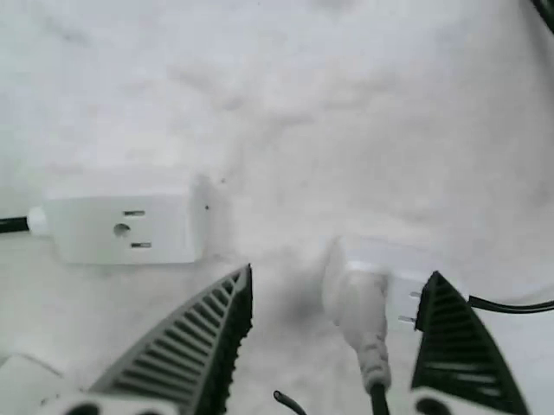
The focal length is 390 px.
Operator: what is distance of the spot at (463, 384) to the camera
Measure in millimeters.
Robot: 82
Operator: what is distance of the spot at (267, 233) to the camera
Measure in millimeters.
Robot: 152
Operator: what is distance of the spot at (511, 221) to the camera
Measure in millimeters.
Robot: 159
